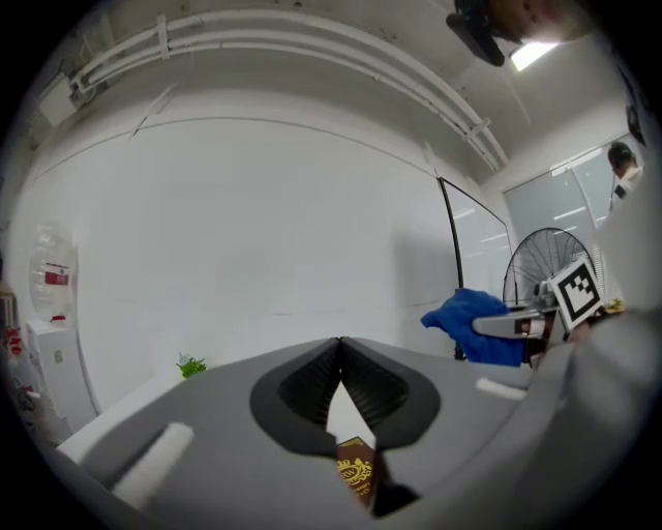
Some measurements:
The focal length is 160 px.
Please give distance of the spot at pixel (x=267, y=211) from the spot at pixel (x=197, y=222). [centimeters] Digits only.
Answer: 31.7
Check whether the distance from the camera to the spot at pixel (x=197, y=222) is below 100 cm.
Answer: Yes
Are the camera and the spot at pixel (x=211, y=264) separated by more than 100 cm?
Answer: No
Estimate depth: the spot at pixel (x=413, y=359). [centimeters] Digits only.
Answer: 6.5
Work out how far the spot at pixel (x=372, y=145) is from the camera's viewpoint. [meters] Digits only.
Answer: 0.992
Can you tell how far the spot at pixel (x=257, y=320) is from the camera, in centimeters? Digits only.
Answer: 55.2
